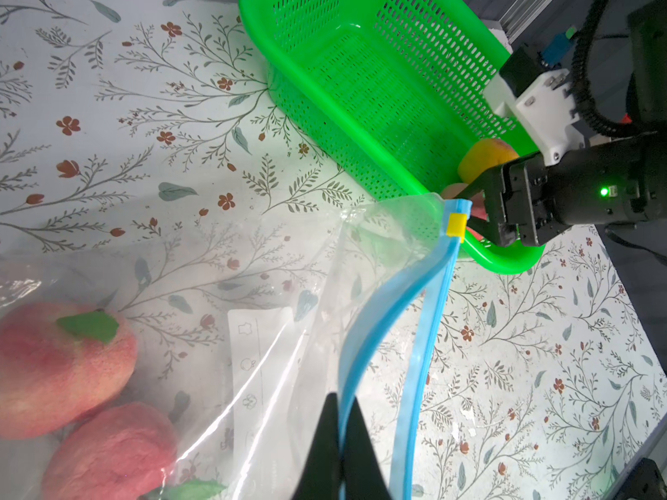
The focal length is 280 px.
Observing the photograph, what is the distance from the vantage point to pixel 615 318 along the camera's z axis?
1.464 ft

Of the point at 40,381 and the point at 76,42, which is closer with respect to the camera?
the point at 40,381

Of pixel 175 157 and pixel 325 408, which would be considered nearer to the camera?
pixel 325 408

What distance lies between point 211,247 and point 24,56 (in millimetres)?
223

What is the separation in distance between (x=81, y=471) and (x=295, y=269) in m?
0.19

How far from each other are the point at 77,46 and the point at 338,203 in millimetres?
285

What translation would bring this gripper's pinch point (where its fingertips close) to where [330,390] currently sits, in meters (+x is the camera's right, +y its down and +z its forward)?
(-0.006, 0.064, 0.149)

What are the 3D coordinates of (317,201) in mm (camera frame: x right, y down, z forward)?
(-18, -52, 319)

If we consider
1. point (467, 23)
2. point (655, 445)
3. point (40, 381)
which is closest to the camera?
point (40, 381)

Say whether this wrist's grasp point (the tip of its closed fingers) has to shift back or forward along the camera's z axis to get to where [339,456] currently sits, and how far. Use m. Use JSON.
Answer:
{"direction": "back", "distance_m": 0.026}

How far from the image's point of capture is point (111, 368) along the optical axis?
0.20 meters

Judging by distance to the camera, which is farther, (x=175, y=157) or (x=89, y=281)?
(x=175, y=157)

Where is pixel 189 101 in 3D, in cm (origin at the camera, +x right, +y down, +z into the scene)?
(-15.0, -14.5, 29.8)

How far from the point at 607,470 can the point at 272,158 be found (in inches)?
22.70

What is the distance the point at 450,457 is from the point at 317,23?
0.50m

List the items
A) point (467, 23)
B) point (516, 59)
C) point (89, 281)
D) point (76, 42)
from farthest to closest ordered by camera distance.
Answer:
point (467, 23)
point (76, 42)
point (89, 281)
point (516, 59)

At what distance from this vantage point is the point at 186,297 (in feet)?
0.83

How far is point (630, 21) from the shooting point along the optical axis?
0.14 meters

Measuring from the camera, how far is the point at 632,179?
171mm

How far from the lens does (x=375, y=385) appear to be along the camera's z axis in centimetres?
29.1

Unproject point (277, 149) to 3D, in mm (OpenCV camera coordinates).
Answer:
(-63, -105, 318)

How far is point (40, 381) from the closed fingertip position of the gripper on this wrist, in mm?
192

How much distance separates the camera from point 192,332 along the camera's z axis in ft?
0.80

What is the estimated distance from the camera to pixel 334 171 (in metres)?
0.34

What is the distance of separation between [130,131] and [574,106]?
0.38m

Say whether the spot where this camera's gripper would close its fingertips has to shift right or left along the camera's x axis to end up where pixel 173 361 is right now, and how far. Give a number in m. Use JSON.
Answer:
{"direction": "left", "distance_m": 0.133}

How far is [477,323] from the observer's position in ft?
1.15
